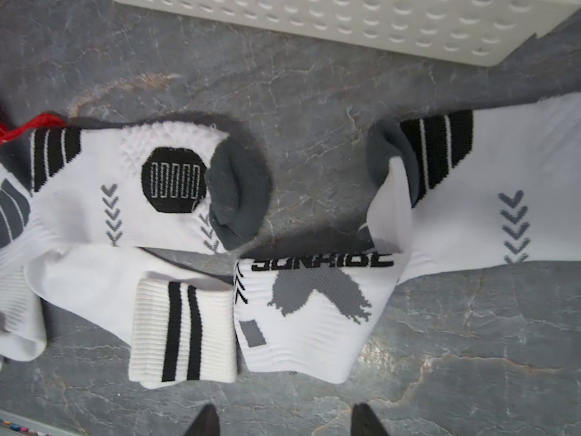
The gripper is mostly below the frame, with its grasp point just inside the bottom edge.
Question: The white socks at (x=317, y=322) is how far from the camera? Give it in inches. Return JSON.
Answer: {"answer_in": 7.5}

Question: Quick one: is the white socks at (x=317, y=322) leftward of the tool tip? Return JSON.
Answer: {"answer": false}

